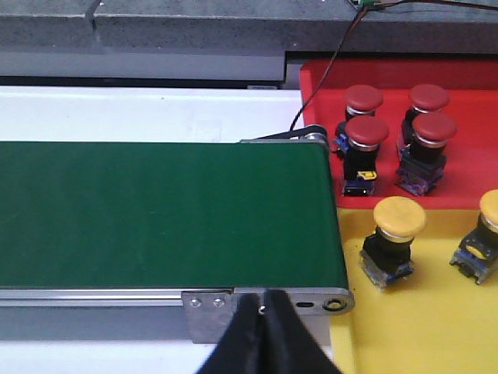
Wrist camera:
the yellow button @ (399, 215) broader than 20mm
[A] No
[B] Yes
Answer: [B]
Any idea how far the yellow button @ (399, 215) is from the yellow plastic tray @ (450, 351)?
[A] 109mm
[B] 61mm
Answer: [A]
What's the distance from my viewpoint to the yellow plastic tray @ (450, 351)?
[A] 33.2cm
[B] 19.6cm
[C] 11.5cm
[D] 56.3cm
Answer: [A]
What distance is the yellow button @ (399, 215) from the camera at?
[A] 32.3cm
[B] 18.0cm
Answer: [A]
